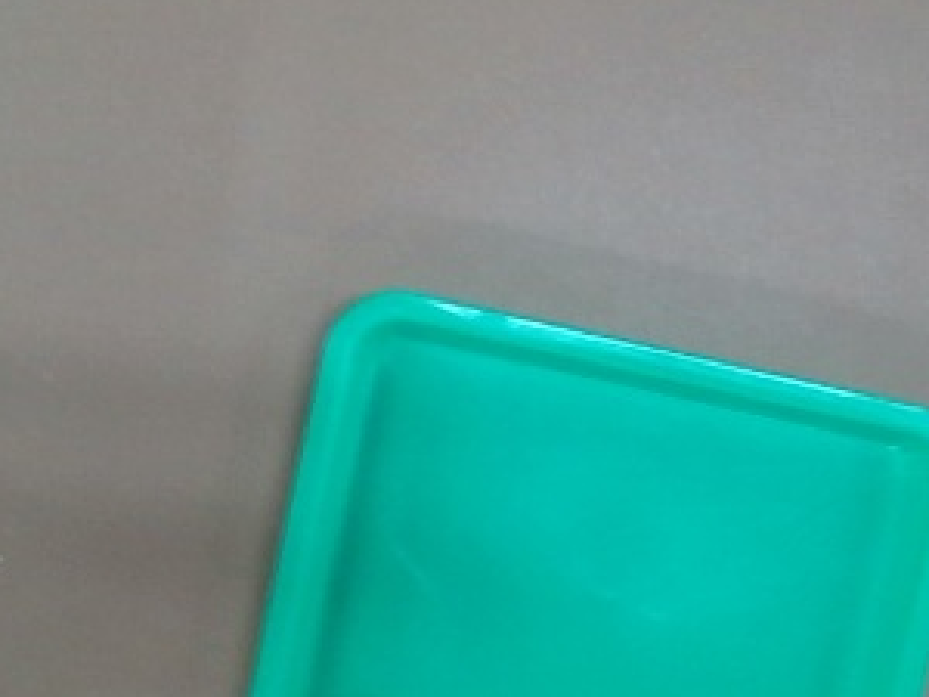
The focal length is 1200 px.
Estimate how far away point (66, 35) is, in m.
0.606
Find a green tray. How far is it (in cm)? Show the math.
Position in the image: (602, 583)
Endpoints: (286, 531), (924, 672)
Span in the image = √((924 - 286)² + (672 - 531)²) = 653 px
True span ≈ 33.1 cm
Distance = focal length · true span / span in the image = 1200 · 33.1 / 653 = 60.8 cm
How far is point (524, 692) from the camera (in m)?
0.630
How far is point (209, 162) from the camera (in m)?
0.611
